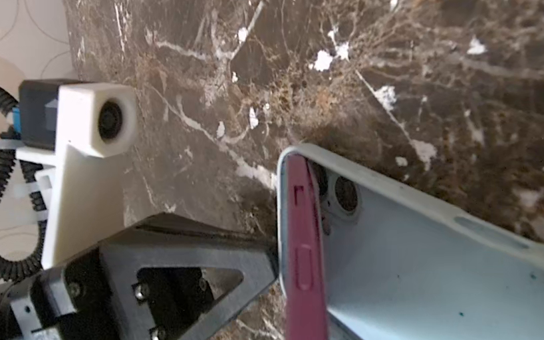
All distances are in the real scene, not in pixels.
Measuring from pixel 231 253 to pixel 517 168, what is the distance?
12.6cm

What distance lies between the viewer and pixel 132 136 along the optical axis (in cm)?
24.0

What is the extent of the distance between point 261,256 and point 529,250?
4.50 inches

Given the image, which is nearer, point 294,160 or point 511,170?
point 511,170

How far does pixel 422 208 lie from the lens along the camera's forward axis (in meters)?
0.136

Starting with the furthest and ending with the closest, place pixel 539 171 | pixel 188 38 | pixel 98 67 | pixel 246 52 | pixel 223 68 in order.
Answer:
1. pixel 98 67
2. pixel 188 38
3. pixel 223 68
4. pixel 246 52
5. pixel 539 171

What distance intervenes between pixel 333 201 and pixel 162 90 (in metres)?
0.194

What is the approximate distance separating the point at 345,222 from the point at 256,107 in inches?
3.07

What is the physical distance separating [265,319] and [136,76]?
0.222 metres

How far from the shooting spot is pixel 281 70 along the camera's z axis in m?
0.199

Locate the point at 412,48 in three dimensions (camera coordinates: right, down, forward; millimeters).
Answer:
(45, -36, 137)

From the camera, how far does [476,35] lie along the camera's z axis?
0.387ft

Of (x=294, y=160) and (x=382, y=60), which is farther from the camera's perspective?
(x=294, y=160)

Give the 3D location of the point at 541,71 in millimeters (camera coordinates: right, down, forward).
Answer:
(67, -23, 105)

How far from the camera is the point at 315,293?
0.318 ft

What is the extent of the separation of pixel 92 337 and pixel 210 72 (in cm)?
14.0

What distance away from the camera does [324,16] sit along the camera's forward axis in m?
0.170

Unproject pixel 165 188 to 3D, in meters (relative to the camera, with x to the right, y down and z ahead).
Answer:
(-0.081, 0.013, 0.359)

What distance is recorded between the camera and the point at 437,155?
0.136 meters

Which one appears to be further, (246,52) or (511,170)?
(246,52)

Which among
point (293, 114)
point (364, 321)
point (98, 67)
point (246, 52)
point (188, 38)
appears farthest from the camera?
point (98, 67)

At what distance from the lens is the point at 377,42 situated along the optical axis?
14.9cm

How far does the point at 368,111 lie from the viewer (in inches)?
6.23
